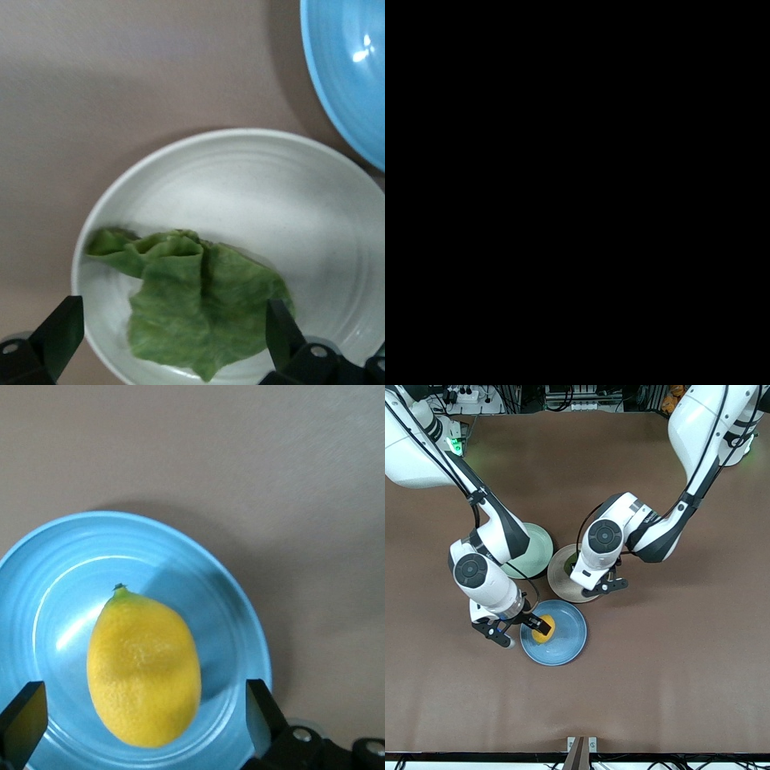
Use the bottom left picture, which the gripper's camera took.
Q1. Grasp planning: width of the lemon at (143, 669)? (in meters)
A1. 0.064

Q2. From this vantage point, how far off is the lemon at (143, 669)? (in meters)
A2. 0.164

